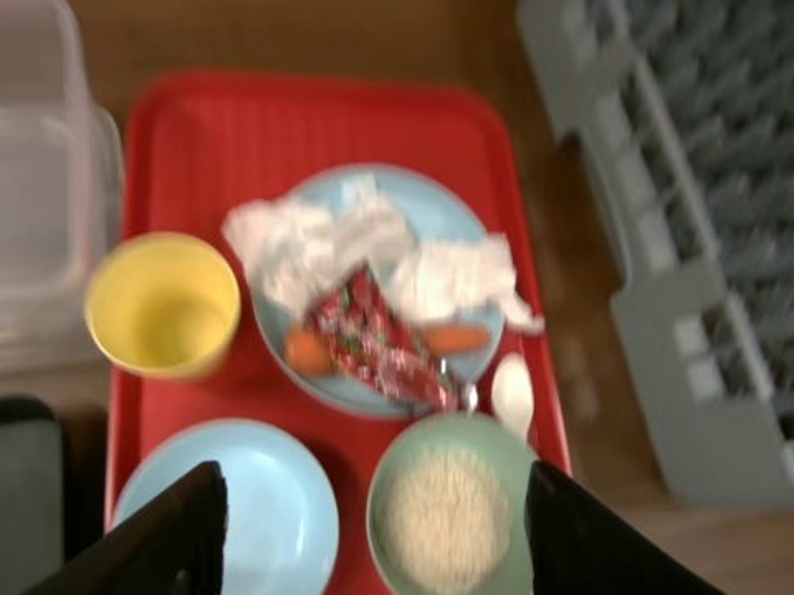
Per the wrist feed, pointing the jaws at the large pale blue plate @ <283, 536> needs a move down.
Reaching the red tray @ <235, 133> means the fingers travel eleven centimetres to the left, one centimetre up and thirty-six centimetres forward.
Measured against the claw, the white napkin @ <301, 245> lies left.
To bring the tool in line with the large pale blue plate @ <283, 536>, nudge it left.
The red shiny wrapper lies at roughly thirty-five centimetres from the camera.
Projected onto the approach axis, the distance from the fingertips to the large pale blue plate @ <283, 536> comes to sixteen centimetres.
